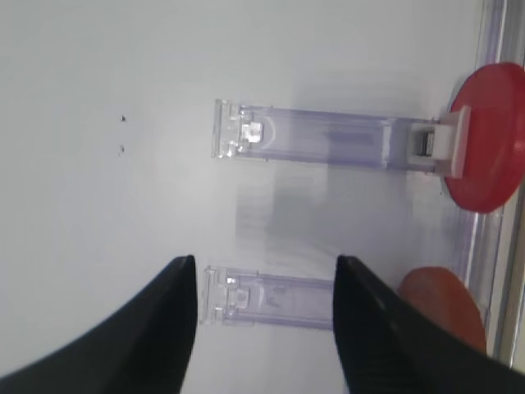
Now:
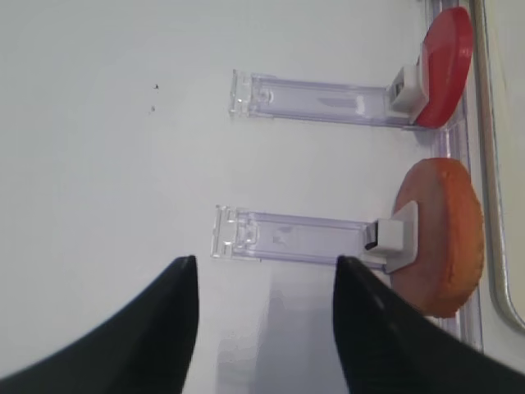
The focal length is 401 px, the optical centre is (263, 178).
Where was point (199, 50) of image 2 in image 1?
[172, 65]
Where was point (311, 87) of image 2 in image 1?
[315, 118]
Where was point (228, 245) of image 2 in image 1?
[218, 310]
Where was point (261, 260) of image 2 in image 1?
[255, 324]
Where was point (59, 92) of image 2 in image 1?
[7, 129]
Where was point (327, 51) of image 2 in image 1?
[340, 64]
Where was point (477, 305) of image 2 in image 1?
hidden
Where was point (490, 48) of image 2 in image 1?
out of view
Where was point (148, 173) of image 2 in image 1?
[126, 230]
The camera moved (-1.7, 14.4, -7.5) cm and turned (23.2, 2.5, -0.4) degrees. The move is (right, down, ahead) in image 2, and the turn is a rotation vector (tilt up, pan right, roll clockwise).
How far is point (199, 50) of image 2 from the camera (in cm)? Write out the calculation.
In image 1: (172, 65)
Lens distortion: small
With the camera's turn undone = (172, 65) rotated by (-23.2, -2.5, 0.4) degrees = (156, 230)
Parallax in y = 230 − 50 = 180 px
Pixels from centre = 230 − 178 = 52 px
Depth = (focal length × move down − pixels from centre × move ahead) / parallax = (401 × 14.4 − 52 × (-7.5)) / 180 = (5774.4 − (-390)) / 180 = 6164.4 / 180 = 34.2 cm
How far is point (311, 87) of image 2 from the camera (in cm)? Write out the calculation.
In image 1: (315, 118)
Lens distortion: small
With the camera's turn undone = (315, 118) rotated by (-23.2, -2.5, 0.4) degrees = (298, 283)
Parallax in y = 283 − 87 = 196 px
Pixels from centre = 283 − 178 = 105 px
Depth = (focal length × move down − pixels from centre × move ahead) / parallax = (401 × 14.4 − 105 × (-7.5)) / 196 = (5774.4 − (-787.5)) / 196 = 6561.9 / 196 = 33.5 cm
